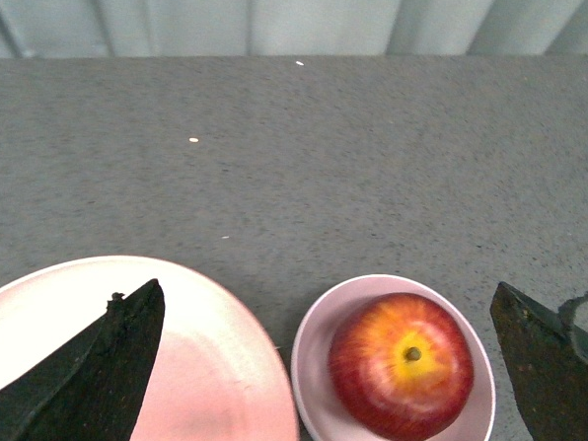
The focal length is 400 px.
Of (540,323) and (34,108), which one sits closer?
(540,323)

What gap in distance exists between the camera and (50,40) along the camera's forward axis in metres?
0.389

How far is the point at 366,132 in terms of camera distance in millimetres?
402

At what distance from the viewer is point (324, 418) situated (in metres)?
0.224

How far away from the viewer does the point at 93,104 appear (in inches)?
14.55

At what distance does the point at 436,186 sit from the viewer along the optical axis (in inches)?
14.70

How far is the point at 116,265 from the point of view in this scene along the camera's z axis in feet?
0.834

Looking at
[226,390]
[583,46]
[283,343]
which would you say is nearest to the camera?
[226,390]

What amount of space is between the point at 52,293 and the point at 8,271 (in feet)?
0.174

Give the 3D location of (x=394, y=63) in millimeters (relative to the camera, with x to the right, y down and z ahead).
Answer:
(121, -189, 477)

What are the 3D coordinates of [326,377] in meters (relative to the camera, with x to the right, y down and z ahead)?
(0.020, 0.097, 0.241)

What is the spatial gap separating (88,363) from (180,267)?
0.191m

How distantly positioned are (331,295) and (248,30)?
12.33 inches

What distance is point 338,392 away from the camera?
214mm

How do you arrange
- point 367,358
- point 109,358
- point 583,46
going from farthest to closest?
1. point 583,46
2. point 367,358
3. point 109,358

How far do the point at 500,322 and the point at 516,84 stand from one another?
0.489 metres

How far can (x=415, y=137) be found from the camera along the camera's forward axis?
0.408 meters

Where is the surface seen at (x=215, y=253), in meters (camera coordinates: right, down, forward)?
(-0.060, 0.025, 0.300)

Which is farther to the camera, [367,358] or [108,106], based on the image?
[108,106]

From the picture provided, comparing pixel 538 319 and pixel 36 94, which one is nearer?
pixel 538 319

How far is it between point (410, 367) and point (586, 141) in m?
0.395

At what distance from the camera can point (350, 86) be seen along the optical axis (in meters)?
0.440

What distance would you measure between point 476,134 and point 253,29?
265mm
